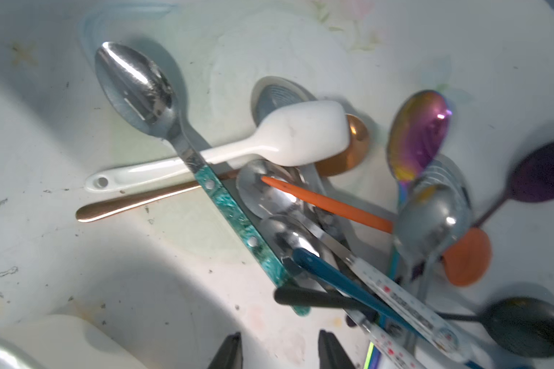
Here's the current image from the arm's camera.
**Please indicate whether the white spoon at pixel 299,133 is to the left or right of the robot's gripper in the image.**
right

**With the copper spoon at pixel 133,205 as the goal, is the required motion of the white spoon at pixel 299,133 to the left or to the right in the image?**
left

**Considering only vertical motion in the image, which direction moves the gripper toward the white spoon at pixel 299,133?**
up

**To drag the copper spoon at pixel 133,205 across to the white spoon at pixel 299,133, does it go up or down in the image?**
up

**With a forward move of 0.062 metres, do the fingertips end up beyond where they'd be level with the white spoon at pixel 299,133?**
Nope

